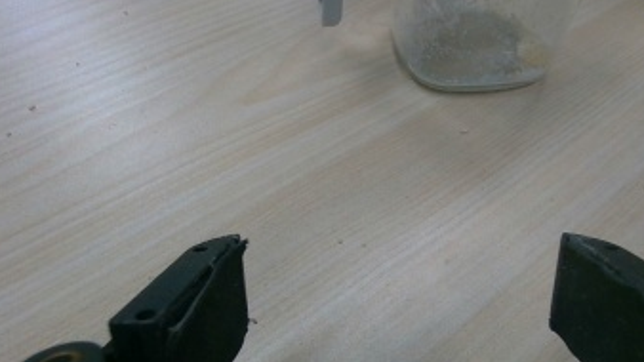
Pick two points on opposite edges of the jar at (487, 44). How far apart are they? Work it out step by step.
Actual span ≈ 8.5 cm
Opposite edges: (395, 44), (555, 44)
Span in the image = 555 − 395 = 160 px
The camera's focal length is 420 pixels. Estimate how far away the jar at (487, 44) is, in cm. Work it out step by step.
Distance = focal length × actual span / span in the image = 420 × 8.5 / 160 = 22.3 cm
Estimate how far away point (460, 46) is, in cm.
21.3
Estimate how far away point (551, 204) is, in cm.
15.9
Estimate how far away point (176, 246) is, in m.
0.14
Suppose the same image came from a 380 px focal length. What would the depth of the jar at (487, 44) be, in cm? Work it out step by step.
Distance = focal length × actual span / span in the image = 380 × 8.5 / 160 = 20.2 cm
